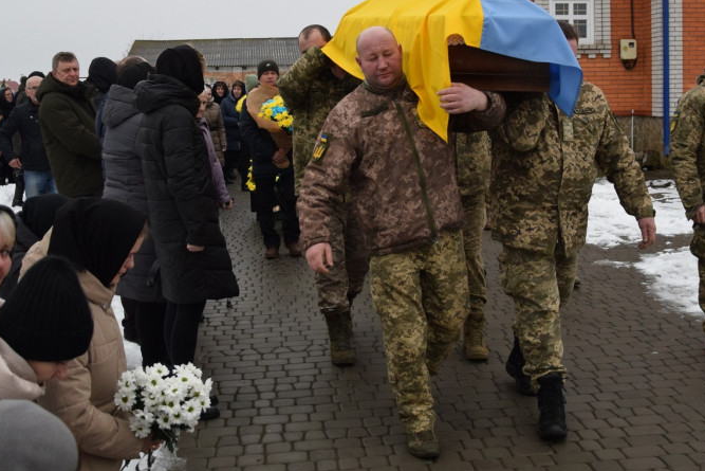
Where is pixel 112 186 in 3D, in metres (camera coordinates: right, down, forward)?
(-1.50, -0.31, 5.61)

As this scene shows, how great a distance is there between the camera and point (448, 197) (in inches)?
176

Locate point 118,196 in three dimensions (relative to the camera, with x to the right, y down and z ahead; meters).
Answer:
(-1.45, -0.25, 5.58)

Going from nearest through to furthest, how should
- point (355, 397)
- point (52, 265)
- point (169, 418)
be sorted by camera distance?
point (52, 265) → point (169, 418) → point (355, 397)

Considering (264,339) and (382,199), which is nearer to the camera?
(382,199)

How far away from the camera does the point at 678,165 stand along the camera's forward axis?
18.6 feet

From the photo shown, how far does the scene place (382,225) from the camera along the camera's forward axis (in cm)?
442

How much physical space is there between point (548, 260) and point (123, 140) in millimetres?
2697

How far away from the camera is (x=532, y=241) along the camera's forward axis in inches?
185

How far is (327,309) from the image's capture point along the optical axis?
19.7 feet

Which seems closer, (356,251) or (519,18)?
(519,18)

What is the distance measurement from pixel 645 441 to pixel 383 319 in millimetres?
1476

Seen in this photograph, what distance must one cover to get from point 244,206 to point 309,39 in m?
8.77

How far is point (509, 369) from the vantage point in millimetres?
5491

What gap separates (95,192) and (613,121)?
405 cm

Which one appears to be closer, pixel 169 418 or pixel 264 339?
pixel 169 418

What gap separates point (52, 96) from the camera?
690 centimetres

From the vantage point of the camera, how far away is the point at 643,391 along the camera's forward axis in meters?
5.31

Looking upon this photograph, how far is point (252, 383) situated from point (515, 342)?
1.72m

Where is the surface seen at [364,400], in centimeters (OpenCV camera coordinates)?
(7, 97, 536)

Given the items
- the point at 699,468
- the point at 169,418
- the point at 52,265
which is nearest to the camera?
the point at 52,265

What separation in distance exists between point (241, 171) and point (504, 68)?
44.4 feet

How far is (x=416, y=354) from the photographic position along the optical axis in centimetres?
443
